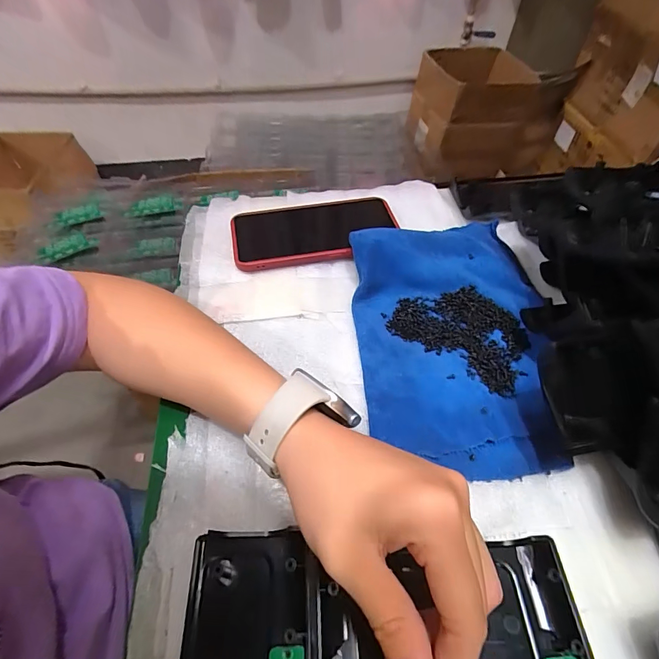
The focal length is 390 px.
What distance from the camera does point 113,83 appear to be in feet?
4.312

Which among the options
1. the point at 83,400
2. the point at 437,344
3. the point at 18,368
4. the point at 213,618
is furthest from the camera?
the point at 83,400

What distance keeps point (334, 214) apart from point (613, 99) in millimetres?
1322

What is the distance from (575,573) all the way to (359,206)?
353mm

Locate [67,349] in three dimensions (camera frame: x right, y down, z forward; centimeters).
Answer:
(-18.4, 1.4, 27.7)

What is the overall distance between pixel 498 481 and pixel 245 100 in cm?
156.7

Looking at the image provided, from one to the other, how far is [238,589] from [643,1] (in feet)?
4.972

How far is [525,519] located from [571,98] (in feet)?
5.461

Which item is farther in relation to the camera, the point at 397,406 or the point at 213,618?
the point at 397,406

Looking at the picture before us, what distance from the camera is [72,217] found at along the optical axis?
0.843m

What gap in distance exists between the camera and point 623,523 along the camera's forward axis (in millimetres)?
249

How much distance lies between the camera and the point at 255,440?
203 mm

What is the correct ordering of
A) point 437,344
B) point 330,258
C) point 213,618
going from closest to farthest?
point 213,618 → point 437,344 → point 330,258

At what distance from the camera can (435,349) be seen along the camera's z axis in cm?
32.0

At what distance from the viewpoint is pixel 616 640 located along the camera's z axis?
21.1 centimetres

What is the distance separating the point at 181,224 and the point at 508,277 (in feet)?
2.354

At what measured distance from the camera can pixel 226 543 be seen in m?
0.234

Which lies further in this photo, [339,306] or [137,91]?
[137,91]

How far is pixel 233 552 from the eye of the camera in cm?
23.3

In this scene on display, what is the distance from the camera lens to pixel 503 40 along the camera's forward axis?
1310 mm

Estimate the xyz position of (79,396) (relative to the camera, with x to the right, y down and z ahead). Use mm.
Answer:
(-609, 162, 960)

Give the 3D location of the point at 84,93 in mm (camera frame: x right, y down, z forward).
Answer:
(-824, -794, 1325)

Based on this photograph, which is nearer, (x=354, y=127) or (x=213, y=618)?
(x=213, y=618)
